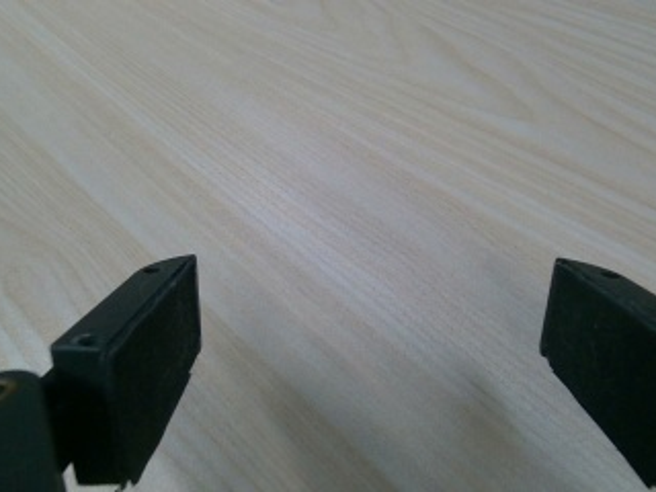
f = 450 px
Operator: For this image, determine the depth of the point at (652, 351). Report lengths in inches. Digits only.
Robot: 2.7
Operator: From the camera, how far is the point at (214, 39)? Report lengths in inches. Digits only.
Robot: 7.8
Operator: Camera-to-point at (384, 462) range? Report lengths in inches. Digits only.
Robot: 4.4
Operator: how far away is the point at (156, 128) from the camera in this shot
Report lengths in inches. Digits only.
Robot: 6.8
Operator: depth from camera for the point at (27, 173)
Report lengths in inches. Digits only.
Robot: 6.5
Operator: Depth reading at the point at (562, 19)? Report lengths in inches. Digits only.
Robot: 7.6
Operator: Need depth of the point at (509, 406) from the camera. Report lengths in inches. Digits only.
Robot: 4.6
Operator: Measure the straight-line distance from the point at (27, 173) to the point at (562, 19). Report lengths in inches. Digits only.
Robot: 9.0
